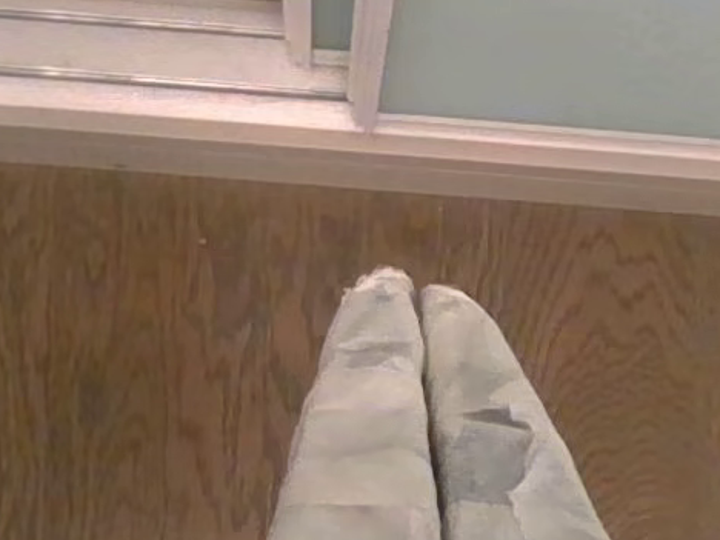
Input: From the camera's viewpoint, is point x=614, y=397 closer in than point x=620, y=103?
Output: No
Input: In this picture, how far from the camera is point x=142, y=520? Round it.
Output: Roughly 64 centimetres
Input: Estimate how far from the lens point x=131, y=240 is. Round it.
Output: Roughly 71 centimetres
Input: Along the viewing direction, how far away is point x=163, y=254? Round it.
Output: Roughly 71 centimetres
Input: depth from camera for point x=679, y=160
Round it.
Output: Roughly 69 centimetres
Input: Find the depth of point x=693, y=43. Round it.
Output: Roughly 57 centimetres
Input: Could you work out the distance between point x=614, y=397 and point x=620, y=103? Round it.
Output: Roughly 22 centimetres
